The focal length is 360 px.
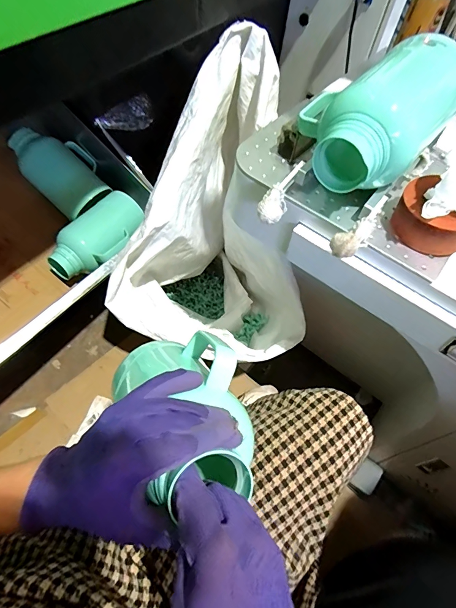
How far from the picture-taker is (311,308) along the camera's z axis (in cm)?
99.9

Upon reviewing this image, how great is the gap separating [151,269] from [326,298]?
482mm

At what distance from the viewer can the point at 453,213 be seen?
0.429 meters

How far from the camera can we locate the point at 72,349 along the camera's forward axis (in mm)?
947

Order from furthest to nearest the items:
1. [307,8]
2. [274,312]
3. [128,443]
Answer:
[307,8], [274,312], [128,443]

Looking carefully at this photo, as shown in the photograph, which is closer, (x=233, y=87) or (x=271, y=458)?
(x=271, y=458)

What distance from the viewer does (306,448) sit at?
39.6cm

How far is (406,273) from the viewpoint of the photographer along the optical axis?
457 mm

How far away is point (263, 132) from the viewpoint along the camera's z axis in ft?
1.878

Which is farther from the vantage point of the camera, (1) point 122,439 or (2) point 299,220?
(2) point 299,220

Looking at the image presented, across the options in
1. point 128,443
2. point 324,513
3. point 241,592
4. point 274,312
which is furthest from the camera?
point 274,312

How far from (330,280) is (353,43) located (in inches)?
39.76

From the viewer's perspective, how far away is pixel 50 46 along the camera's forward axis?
1.560 ft

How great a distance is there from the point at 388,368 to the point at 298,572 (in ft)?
2.096

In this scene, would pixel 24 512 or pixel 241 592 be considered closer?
pixel 241 592

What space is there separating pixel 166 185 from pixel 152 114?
0.276m

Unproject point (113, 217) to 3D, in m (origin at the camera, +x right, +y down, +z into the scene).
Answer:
(-0.287, -0.218, 0.904)

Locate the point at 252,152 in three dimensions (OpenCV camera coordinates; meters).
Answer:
(0.037, -0.229, 0.545)

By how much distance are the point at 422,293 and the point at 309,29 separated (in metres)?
1.154

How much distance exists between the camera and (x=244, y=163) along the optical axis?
1.744ft

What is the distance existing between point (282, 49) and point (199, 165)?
0.775 metres

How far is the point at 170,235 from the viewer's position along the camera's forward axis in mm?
803

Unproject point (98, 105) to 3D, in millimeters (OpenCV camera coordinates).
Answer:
(-277, -426, 773)
